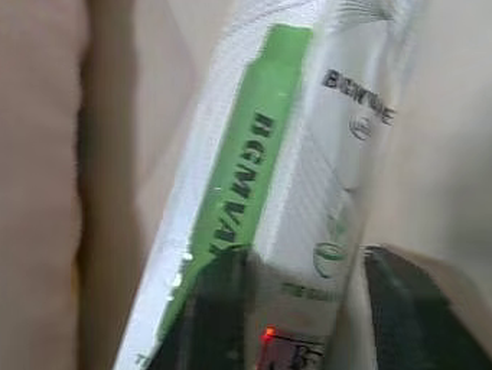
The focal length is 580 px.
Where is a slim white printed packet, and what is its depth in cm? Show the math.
Location: (305, 84)
Edge pixels: (170, 202), (354, 255)
Size in the image = √((354 - 170)² + (255 - 202)²) = 191 px
True size ≈ 4.1 cm
Depth = focal length · true size / size in the image = 580 · 4.1 / 191 = 12.5 cm
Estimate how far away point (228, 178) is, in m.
0.121
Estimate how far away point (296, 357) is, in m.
0.114
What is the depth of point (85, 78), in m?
0.229
